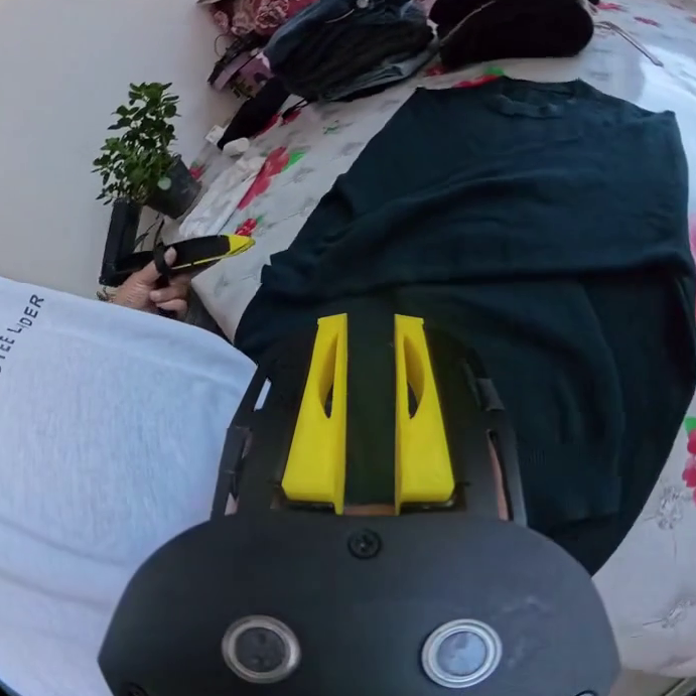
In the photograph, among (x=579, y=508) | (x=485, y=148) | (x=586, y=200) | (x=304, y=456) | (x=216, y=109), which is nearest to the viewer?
(x=304, y=456)

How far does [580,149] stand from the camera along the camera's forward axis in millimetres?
229

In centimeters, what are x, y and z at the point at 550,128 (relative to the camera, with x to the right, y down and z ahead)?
(28.7, -30.2, 25.8)

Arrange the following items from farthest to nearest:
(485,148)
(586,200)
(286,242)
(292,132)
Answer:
(292,132) > (286,242) > (485,148) > (586,200)

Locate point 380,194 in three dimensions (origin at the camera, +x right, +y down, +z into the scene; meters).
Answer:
(0.047, -0.221, 0.371)

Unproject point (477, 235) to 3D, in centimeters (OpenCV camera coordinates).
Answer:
(14.3, -12.1, 27.4)

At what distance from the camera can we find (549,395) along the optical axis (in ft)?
0.663

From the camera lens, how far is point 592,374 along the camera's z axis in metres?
0.184

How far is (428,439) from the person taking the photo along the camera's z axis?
0.070 m

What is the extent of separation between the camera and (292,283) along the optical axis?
15.68 inches

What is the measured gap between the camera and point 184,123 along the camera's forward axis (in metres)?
0.977

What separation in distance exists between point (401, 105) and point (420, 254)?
444 millimetres

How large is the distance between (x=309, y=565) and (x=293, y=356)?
6.6 centimetres

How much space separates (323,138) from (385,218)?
0.429 meters

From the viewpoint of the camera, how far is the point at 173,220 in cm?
101.5

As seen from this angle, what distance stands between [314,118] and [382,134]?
1.280ft

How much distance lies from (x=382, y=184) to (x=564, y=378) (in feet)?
1.148

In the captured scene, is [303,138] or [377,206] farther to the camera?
[303,138]

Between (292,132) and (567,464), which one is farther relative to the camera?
(292,132)

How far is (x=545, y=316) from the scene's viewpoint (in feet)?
0.712

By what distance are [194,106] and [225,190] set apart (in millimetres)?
815

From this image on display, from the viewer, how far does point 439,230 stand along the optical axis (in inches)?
11.92

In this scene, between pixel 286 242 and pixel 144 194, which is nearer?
pixel 286 242
